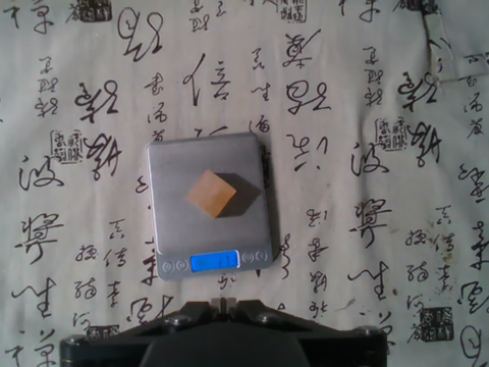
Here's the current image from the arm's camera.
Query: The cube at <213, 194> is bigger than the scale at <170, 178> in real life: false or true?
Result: false
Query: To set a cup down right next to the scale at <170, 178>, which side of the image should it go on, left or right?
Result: left
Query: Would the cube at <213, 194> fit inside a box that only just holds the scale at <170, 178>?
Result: yes
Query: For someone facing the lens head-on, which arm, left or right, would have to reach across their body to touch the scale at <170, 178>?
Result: left
